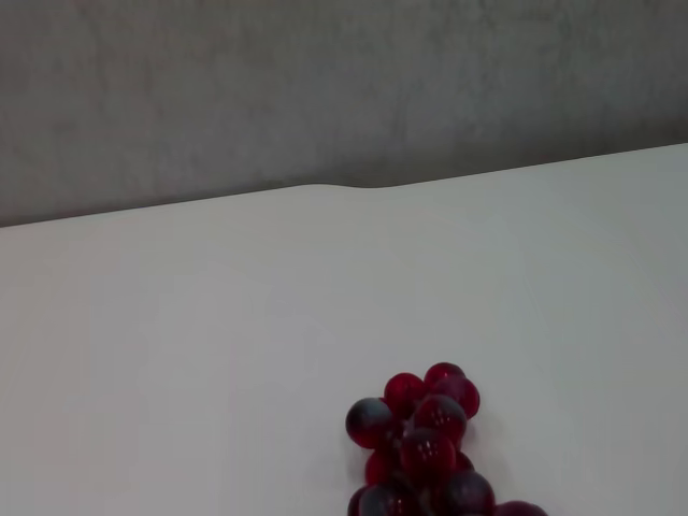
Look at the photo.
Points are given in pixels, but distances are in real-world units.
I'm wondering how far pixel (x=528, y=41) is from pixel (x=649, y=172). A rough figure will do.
Just about 5 inches.
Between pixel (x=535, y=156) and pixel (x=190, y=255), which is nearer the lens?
Pixel (x=190, y=255).
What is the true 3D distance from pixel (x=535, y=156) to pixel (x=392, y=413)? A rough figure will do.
About 12 inches apart.
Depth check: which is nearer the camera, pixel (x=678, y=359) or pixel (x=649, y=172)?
Pixel (x=678, y=359) is closer to the camera.
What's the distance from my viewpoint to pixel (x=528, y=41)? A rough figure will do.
18 inches or so.
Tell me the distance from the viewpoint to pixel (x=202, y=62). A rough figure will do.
I'd say 16 inches.
